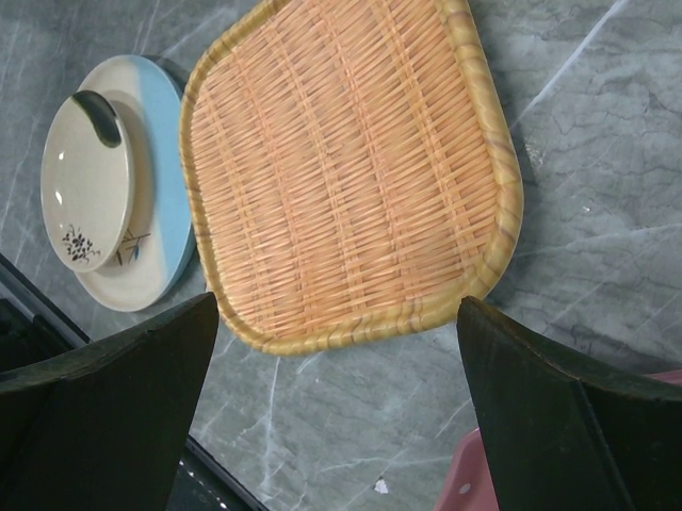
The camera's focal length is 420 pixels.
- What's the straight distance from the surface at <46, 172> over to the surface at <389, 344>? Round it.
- ~36 centimetres.
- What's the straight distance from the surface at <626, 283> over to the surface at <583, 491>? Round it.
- ~13 centimetres.
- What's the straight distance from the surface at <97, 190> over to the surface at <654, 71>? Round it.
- ~40 centimetres.
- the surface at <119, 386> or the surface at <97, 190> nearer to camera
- The surface at <119, 386>.
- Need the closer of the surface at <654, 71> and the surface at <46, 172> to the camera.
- The surface at <654, 71>.
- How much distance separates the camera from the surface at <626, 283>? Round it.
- ~17 centimetres.
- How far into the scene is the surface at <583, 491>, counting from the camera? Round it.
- ~7 centimetres.
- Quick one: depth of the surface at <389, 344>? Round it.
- ~23 centimetres.
